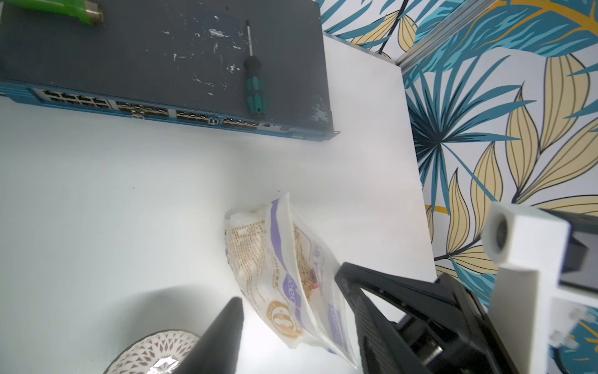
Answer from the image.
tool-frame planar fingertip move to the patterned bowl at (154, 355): Left by 174 millimeters, then down by 196 millimeters
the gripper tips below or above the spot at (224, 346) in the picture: Above
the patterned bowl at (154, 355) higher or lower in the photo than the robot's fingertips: Lower
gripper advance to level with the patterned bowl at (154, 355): 77 millimeters
